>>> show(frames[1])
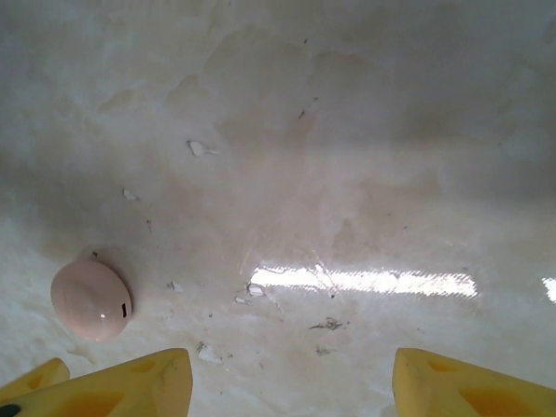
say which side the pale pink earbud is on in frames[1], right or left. left
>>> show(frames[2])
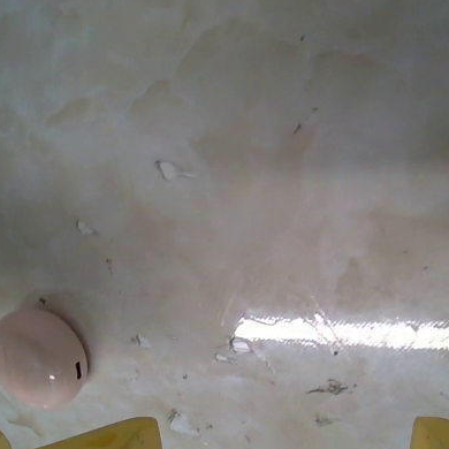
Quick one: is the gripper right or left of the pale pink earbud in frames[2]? right
